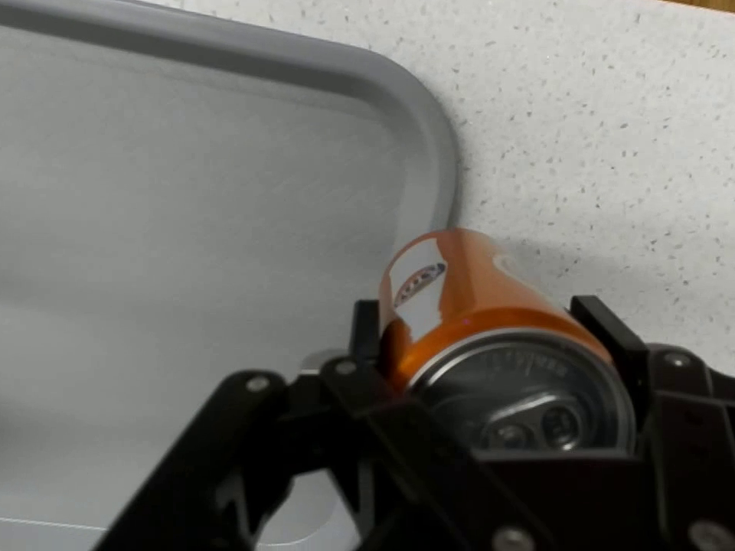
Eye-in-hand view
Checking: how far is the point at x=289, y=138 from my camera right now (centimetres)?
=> 25.6 cm.
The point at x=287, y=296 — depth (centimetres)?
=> It's 28.4 cm away.
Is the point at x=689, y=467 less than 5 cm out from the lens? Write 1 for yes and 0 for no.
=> 0
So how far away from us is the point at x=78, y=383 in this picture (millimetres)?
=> Around 294 mm.
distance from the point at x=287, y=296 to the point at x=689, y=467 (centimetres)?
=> roughly 22.1 cm
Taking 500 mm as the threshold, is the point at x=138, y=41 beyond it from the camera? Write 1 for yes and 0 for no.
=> 0
